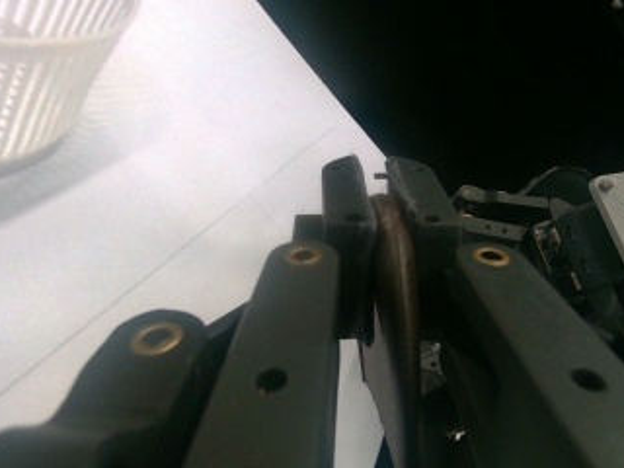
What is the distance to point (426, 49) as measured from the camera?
0.98 meters

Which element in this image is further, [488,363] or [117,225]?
[117,225]

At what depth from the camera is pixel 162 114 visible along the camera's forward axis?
1.060 ft

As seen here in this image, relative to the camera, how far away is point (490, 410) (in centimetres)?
6.4

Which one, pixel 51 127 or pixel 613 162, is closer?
pixel 51 127

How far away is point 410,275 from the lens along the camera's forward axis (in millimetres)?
84

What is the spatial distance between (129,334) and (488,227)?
21.4cm

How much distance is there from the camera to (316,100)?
0.49 m

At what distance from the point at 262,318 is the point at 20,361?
0.18m

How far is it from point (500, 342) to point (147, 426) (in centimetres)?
4.8

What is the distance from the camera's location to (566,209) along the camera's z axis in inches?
9.54

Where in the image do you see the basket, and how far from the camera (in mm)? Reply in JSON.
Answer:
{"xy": [10, 80], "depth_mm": 175}

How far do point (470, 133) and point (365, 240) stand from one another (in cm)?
109.1

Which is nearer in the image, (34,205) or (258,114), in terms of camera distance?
(34,205)

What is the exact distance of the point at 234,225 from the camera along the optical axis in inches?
12.51

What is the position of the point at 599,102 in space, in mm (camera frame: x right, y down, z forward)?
(679, -311, 941)

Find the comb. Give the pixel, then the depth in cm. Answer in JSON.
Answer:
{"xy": [396, 283], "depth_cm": 8.5}

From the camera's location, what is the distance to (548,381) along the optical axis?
0.05m

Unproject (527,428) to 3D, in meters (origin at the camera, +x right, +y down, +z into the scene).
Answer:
(0.028, 0.026, 0.053)
